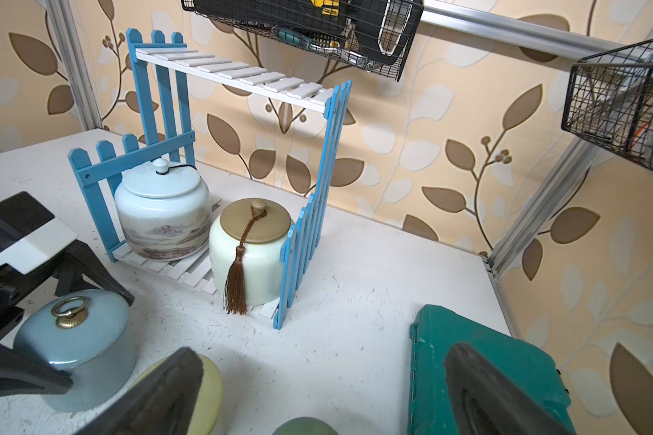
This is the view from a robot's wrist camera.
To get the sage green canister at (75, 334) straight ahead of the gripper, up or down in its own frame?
down
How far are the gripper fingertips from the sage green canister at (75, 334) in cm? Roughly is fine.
28 cm
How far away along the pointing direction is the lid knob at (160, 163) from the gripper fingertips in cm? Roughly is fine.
30 cm
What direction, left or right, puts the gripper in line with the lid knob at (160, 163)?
left
